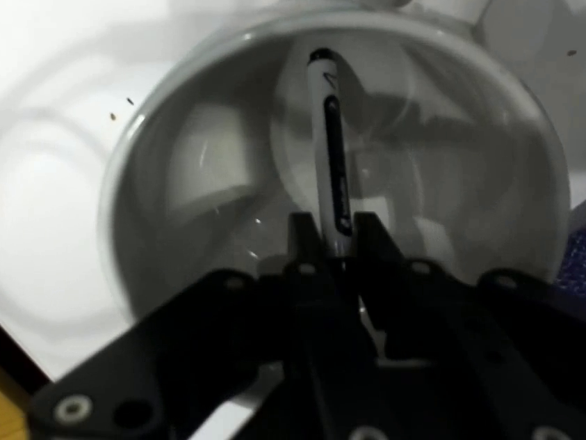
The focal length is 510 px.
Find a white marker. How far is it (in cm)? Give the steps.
Position in the image: (335, 147)
Edge pixels: (322, 48), (338, 258)
Span in the image = sqrt((338 - 322)^2 + (258 - 48)^2) = 211 px
Real span: about 7.1 cm
Depth = focal length * real span / span in the image = 510 * 7.1 / 211 = 17.2 cm
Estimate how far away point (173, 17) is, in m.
0.195
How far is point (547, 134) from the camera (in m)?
0.118
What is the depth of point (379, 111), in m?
0.202
